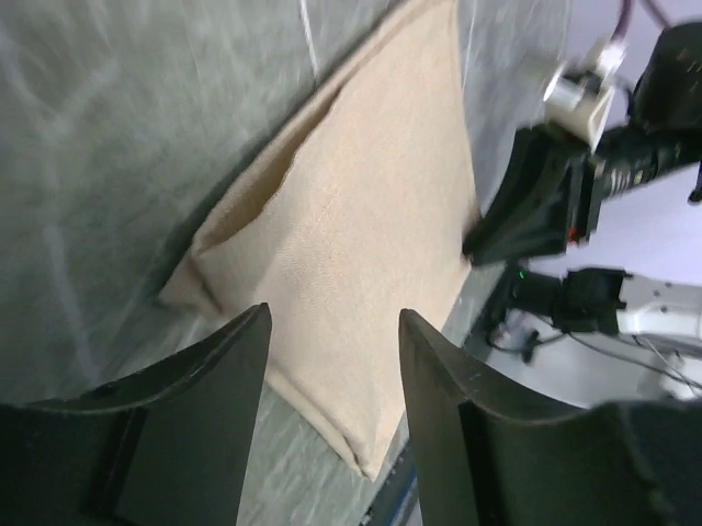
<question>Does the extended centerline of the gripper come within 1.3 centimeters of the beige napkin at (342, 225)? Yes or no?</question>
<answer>No</answer>
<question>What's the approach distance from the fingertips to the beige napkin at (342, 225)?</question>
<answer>About 72 millimeters</answer>
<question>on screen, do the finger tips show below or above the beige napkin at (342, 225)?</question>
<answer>Below</answer>
